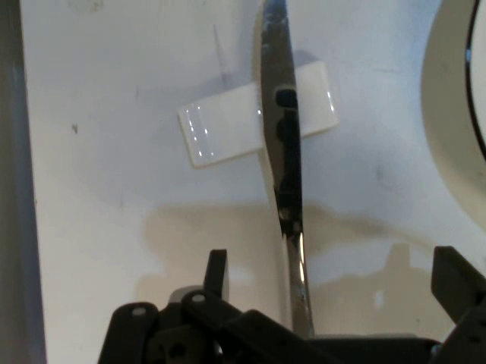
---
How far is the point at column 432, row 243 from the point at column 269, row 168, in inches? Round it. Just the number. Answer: 3
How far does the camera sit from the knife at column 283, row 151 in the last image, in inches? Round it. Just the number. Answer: 9
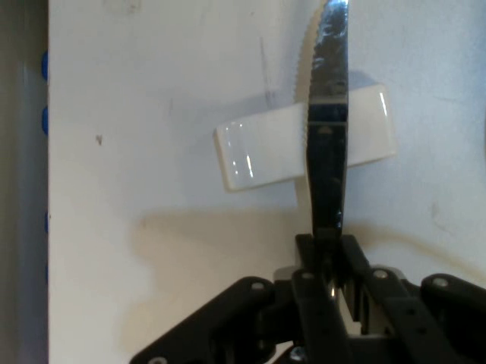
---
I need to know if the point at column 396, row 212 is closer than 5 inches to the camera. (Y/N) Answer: N.
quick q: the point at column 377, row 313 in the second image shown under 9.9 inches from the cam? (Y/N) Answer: Y.
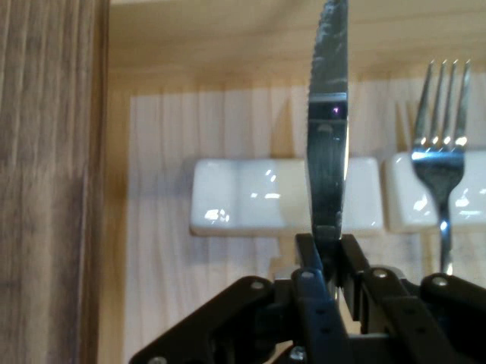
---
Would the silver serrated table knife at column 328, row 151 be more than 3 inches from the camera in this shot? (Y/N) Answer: Y.
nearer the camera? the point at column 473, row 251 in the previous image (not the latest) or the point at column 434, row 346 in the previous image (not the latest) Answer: point at column 434, row 346 in the previous image (not the latest)
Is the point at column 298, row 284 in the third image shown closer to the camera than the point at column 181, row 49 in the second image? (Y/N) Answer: Y.
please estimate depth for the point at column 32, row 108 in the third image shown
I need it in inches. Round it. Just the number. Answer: 8
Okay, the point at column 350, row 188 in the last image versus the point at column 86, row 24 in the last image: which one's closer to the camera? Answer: point at column 86, row 24 in the last image
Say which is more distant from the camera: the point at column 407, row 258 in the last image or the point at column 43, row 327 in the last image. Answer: point at column 407, row 258 in the last image
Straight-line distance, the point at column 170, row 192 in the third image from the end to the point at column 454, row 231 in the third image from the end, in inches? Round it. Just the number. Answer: 6
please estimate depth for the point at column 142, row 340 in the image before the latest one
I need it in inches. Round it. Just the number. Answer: 9
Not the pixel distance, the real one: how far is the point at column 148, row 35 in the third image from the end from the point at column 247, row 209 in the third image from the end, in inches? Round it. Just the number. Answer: 4
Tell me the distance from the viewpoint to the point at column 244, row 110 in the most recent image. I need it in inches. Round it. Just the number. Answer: 12
